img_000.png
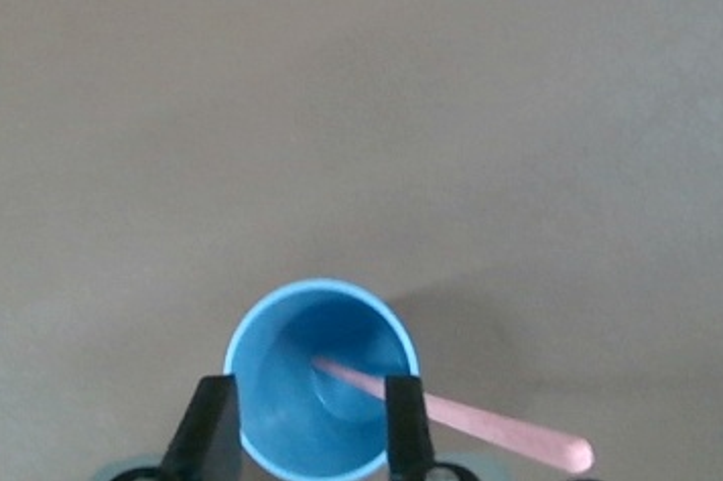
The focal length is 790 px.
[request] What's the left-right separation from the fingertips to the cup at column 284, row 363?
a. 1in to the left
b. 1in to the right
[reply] a. 1in to the left
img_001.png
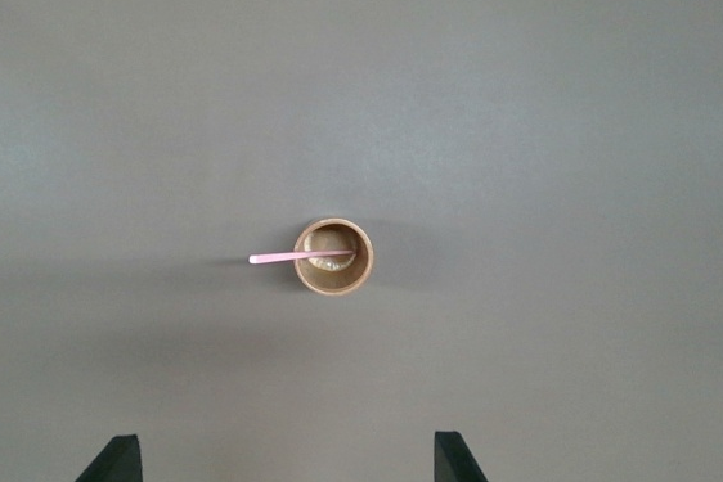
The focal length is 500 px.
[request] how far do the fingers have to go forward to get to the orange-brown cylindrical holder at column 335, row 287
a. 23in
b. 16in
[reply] b. 16in
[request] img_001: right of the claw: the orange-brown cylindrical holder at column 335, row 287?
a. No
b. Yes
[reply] b. Yes
